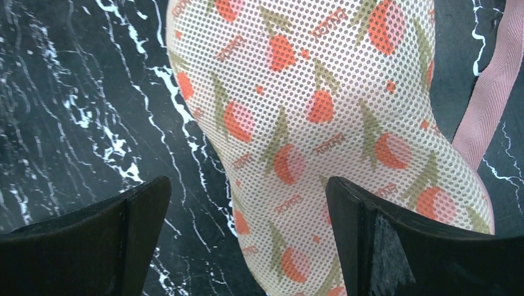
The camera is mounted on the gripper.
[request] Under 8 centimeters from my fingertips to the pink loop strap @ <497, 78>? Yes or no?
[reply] no
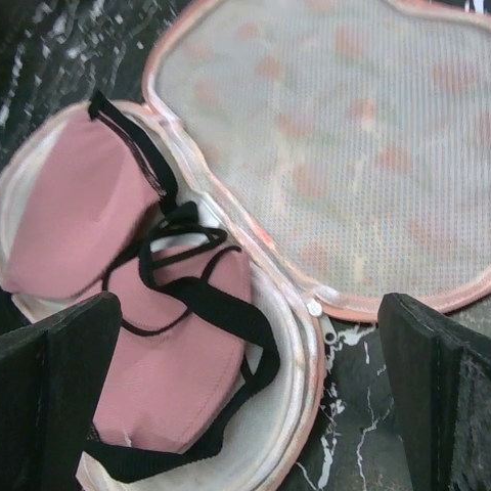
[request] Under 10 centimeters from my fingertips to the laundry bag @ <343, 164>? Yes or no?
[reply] no
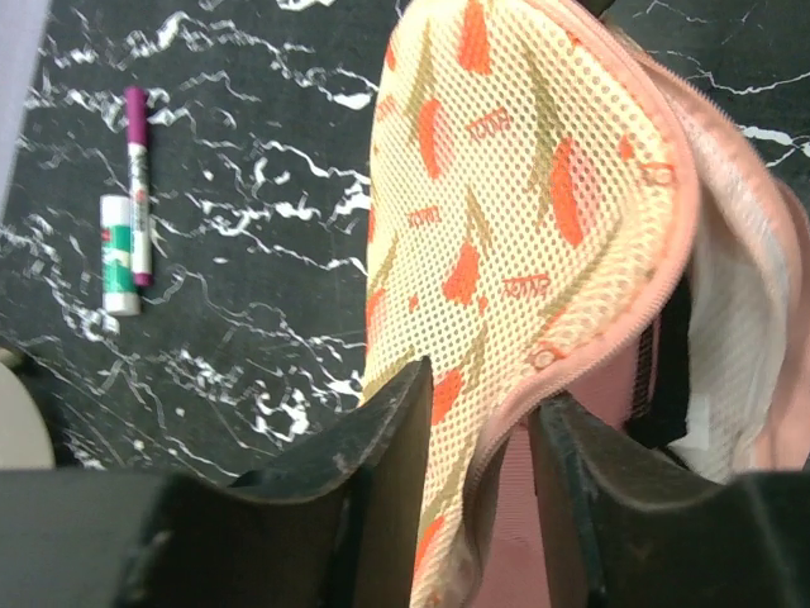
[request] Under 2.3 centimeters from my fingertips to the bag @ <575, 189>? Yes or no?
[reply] no
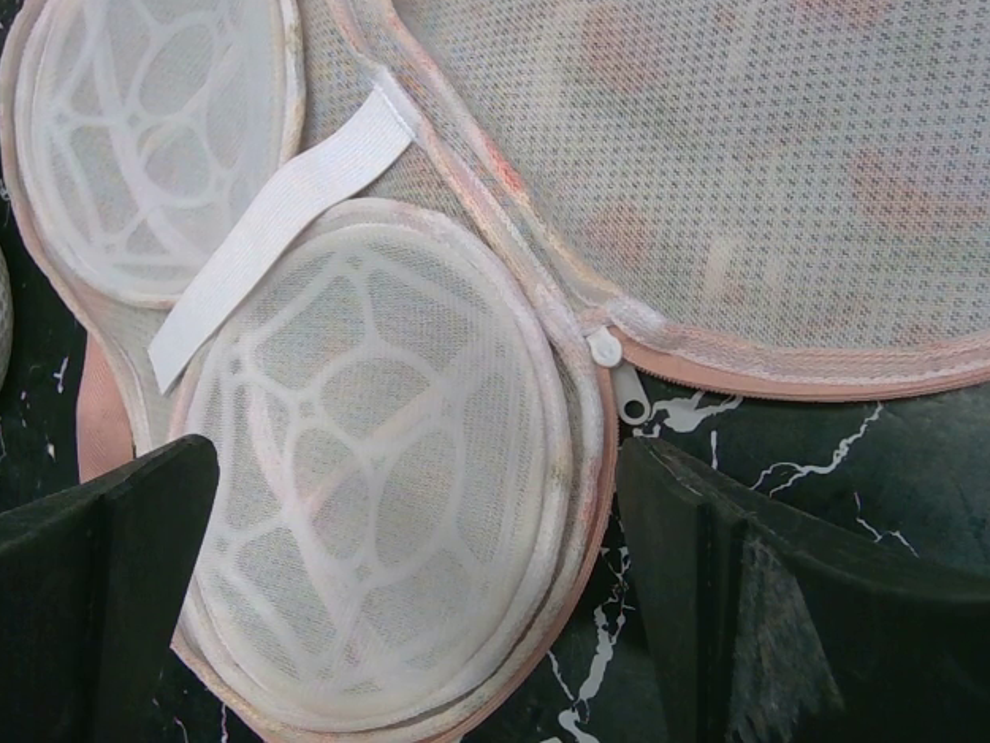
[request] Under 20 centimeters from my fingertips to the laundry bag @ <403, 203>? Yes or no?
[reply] yes
